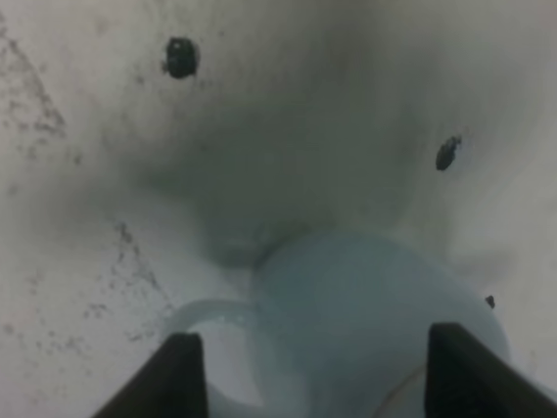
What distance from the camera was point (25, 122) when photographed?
149 millimetres

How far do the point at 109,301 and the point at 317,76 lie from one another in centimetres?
9.3

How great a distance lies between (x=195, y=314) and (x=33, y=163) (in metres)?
0.072

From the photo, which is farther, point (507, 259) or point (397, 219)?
point (507, 259)

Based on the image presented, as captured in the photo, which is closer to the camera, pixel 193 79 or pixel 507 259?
pixel 193 79

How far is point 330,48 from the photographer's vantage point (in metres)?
0.178

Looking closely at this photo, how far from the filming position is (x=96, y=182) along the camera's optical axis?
16.3 centimetres

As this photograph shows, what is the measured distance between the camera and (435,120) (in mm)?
208

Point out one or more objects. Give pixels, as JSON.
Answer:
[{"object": "teapot", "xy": [365, 301]}]

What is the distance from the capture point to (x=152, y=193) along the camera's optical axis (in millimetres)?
171

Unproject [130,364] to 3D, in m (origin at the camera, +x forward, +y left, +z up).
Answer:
(0.193, 0.048, -0.050)

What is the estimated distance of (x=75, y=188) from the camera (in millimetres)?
161

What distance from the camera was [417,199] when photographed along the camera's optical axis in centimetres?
22.0

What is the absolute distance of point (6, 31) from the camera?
139mm

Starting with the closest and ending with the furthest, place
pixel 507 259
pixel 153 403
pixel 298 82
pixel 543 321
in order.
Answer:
pixel 153 403, pixel 298 82, pixel 507 259, pixel 543 321

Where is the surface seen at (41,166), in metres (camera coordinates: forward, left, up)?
(0.155, 0.061, 0.011)

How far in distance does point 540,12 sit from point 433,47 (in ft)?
0.157
